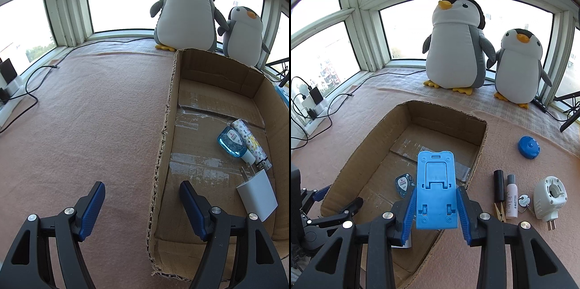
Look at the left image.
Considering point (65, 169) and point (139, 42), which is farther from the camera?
point (139, 42)

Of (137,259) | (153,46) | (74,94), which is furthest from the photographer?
(153,46)

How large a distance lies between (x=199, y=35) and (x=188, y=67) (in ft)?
0.568

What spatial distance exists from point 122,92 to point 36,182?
18.0 centimetres

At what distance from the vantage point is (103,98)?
7.80 inches

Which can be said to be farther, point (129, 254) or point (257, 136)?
point (257, 136)

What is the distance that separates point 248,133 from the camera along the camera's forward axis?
0.142m

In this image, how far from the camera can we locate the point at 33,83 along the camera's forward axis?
0.863 ft

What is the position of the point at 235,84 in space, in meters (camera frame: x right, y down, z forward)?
(0.165, -0.109, 0.191)

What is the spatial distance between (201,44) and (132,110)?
292 millimetres

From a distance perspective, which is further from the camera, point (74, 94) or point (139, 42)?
point (139, 42)

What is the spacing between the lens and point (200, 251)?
0.089 metres

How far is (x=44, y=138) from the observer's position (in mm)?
163

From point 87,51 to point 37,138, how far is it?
33.0 centimetres

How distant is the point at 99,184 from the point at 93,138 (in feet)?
0.236

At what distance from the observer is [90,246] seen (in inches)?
3.82

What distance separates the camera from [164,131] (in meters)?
0.087

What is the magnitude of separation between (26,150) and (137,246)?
202mm

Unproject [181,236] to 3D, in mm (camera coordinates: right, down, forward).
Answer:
(34, 81, 100)

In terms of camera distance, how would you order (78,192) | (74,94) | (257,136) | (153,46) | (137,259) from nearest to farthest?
(137,259) → (78,192) → (257,136) → (74,94) → (153,46)

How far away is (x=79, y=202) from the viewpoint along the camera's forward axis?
0.267 ft

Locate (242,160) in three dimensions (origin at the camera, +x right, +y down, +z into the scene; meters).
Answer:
(0.118, 0.019, 0.133)

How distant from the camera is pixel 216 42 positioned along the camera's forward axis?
0.267 meters
